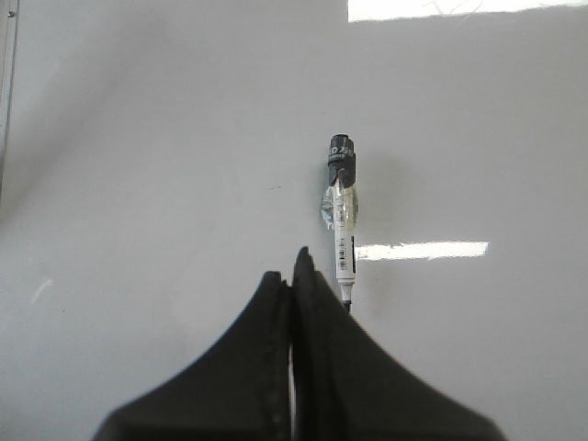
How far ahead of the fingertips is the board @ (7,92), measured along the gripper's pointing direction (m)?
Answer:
0.300 metres
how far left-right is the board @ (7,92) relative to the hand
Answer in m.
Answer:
0.237 metres left
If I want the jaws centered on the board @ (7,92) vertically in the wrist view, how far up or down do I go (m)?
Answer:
0.023 metres up
